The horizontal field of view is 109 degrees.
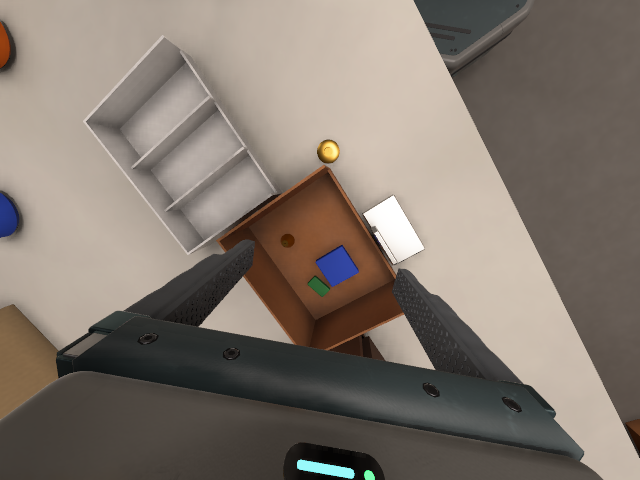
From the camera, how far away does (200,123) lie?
1.084ft

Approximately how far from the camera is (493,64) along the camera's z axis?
0.905m

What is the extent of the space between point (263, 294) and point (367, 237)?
0.562ft

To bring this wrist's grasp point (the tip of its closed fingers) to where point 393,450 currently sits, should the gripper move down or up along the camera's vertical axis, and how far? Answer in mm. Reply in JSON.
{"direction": "down", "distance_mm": 20}

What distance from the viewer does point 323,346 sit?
0.314 meters

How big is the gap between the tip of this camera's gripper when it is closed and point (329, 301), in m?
0.194

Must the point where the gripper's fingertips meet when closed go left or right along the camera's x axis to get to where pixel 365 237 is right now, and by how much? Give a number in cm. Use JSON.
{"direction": "right", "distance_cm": 6.5}

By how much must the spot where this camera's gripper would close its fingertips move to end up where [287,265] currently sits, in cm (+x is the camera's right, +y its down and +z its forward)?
(-5.7, 1.8, 16.9)

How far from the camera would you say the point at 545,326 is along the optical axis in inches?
13.95

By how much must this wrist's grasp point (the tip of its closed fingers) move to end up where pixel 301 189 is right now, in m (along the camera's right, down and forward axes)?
(-0.030, -0.096, 0.119)

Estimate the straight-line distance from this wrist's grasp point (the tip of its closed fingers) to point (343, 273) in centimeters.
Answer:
15.4

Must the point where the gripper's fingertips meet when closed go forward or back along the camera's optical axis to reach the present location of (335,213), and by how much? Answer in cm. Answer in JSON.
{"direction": "forward", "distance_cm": 13.8}

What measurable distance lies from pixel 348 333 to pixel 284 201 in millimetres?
205

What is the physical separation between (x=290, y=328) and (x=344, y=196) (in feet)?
0.639

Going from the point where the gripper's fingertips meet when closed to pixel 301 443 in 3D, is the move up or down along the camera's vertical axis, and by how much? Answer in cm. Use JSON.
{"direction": "down", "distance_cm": 1.7}

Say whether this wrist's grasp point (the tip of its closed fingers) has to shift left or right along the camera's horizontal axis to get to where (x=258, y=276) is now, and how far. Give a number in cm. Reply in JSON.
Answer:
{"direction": "left", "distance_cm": 8.9}

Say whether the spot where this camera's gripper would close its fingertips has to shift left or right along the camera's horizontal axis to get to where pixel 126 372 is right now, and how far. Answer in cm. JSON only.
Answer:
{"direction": "left", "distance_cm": 5.1}

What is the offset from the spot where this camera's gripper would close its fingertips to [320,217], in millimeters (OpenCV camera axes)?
(-3, -58, 142)

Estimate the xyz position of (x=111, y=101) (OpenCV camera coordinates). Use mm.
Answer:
(-274, -182, 301)

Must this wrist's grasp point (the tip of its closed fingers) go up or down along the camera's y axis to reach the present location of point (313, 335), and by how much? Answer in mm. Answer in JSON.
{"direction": "down", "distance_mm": 124}
